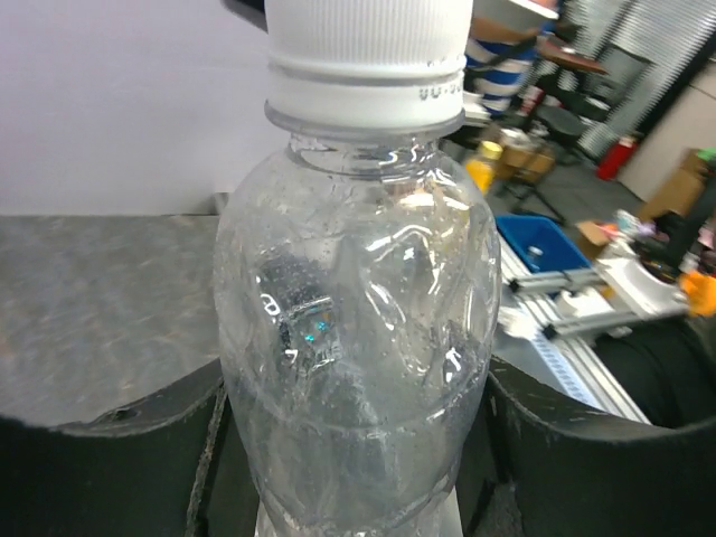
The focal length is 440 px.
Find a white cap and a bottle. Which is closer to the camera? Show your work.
White cap: at (364, 64), depth ~ 6.2 cm
Bottle: at (481, 168), depth ~ 73.3 cm
Depths: 6.2 < 73.3
Answer: white cap
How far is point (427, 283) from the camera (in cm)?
7.1
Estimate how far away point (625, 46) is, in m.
3.31
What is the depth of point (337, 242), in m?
0.07
